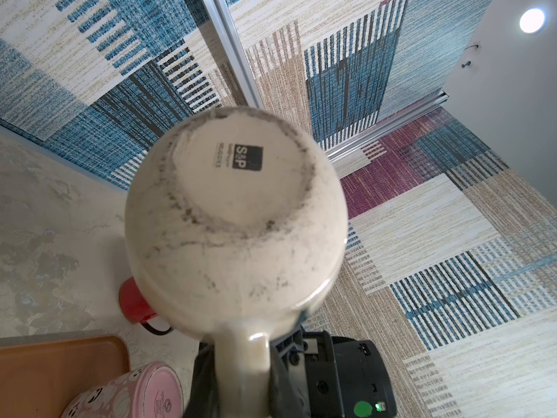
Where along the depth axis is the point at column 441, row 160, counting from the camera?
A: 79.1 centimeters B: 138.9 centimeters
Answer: A
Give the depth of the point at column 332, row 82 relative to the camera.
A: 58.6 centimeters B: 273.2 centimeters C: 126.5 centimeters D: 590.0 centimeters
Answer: A
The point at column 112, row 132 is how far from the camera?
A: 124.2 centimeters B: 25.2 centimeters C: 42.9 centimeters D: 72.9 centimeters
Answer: C
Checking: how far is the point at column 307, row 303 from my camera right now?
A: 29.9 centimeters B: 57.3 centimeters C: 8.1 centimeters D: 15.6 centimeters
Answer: C
